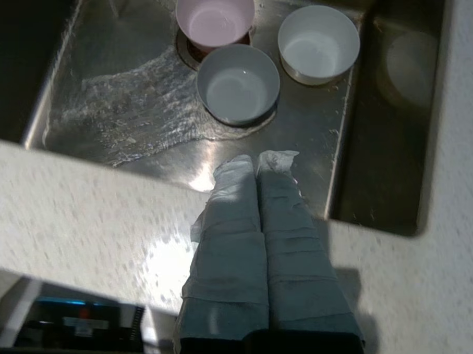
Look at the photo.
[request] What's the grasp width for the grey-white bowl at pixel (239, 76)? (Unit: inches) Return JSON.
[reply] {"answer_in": 4.7}
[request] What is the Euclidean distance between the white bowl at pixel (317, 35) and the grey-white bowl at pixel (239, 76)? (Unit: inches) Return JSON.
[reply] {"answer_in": 5.7}
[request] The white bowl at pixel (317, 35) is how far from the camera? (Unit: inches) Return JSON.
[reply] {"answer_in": 20.9}
